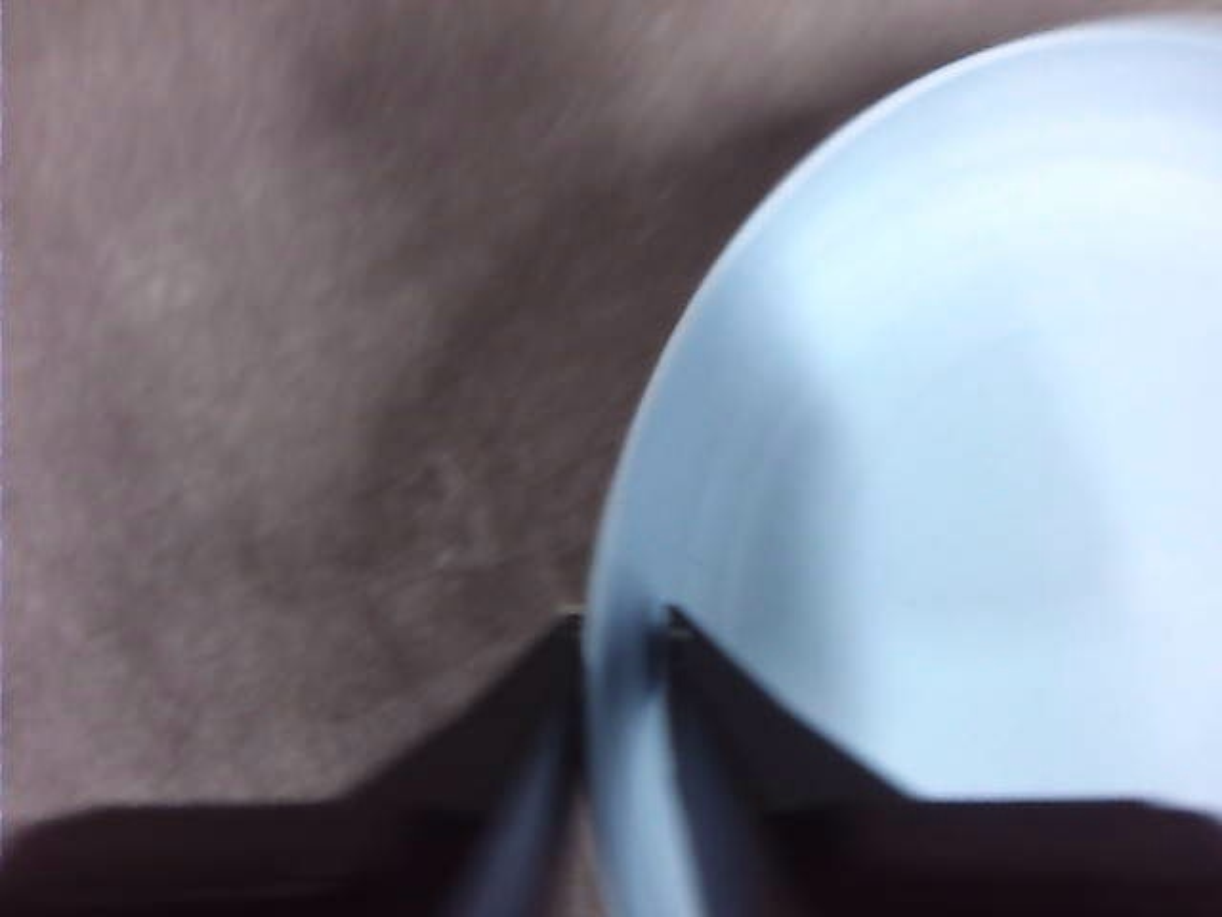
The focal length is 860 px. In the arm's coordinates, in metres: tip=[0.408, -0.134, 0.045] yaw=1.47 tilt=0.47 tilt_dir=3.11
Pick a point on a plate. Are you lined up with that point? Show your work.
Plate: at (919, 476)
Where the gripper would land: (626, 631)
Error right in the image ≈ 0.054 m
Error up in the image ≈ 0.027 m
Image right, in the arm's axes = (cos(yaw), sin(yaw)) = (cos(1.47), sin(1.47)) = (0.101, 0.995)
Image up, in the arm's axes = (-sin(yaw), cos(yaw)) = (-0.995, 0.101)
Move = error right × image right + error up × image up = 0.054 × (0.101, 0.995) + 0.027 × (-0.995, 0.101) = (-0.021, 0.056) m
New position = tip + move = (0.408, -0.134) + (-0.021, 0.056) = (0.387, -0.078) m
Length of the move = √((-0.021)² + 0.056²) = 0.060 m
Lined up (within 0.02 m)? 0.060 ≥ 0.02, so no
